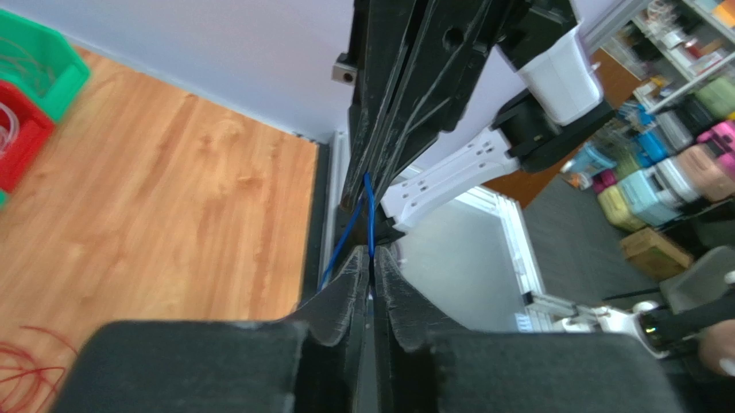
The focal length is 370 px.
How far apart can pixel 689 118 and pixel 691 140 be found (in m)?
0.274

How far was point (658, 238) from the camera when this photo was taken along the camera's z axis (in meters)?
3.048

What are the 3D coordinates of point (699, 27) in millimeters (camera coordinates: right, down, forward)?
(3211, -1801, 3635)

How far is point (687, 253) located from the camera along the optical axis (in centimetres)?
319.2

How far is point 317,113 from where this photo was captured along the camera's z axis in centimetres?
79.9

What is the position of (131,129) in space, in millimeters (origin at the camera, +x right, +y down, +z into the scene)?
(-379, -127, 581)

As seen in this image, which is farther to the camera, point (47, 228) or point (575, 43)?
point (47, 228)

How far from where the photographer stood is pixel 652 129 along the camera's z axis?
348.1 centimetres

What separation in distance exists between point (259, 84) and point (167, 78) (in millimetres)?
170

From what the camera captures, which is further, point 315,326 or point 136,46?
point 136,46

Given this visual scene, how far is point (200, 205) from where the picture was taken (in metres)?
0.575

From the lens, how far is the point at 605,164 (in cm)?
354.5

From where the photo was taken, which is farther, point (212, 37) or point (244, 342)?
point (212, 37)

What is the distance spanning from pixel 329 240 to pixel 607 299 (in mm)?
2748

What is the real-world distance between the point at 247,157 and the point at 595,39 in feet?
2.212

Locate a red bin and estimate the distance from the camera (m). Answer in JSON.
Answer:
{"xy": [34, 146], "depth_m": 0.464}

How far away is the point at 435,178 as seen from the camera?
54.0cm

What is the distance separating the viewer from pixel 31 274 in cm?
41.9
